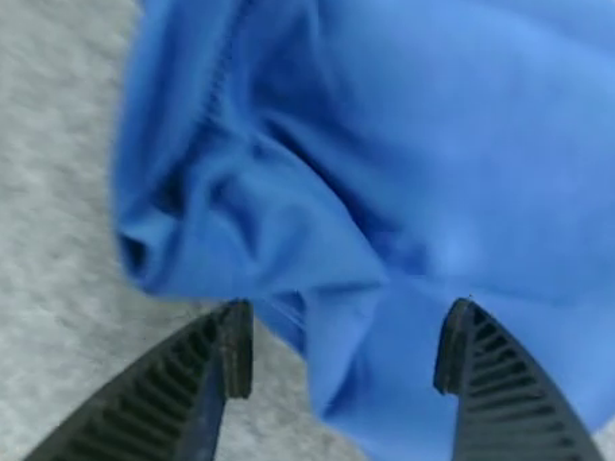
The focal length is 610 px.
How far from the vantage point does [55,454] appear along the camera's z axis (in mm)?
85

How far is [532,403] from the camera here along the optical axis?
0.313 feet

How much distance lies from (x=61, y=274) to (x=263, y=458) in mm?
87

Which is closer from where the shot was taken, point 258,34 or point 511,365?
point 511,365

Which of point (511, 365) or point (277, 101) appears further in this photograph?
point (277, 101)

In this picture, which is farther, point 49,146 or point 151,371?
point 49,146

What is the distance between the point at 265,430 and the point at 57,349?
0.07 m

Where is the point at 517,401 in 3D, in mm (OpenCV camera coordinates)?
(32, 26, 96)

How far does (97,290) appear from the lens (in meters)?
0.20

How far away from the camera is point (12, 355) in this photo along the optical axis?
19.9cm

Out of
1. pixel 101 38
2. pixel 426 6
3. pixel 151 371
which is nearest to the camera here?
pixel 151 371

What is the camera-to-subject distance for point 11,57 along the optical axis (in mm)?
209

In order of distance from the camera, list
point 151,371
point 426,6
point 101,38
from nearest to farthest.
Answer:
1. point 151,371
2. point 426,6
3. point 101,38

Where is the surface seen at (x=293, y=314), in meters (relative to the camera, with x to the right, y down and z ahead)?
(-0.004, 0.025, 0.182)

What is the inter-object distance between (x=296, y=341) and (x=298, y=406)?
2.1 centimetres

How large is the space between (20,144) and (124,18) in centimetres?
5.5

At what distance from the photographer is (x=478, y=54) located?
17.0 cm

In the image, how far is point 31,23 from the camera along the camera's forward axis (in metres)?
0.21

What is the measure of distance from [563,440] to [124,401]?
0.212 feet

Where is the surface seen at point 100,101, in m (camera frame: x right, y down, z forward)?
(-0.070, -0.043, 0.205)

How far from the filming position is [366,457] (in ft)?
0.62

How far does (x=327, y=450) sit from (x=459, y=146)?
99 millimetres

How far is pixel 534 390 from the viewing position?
9.8 cm
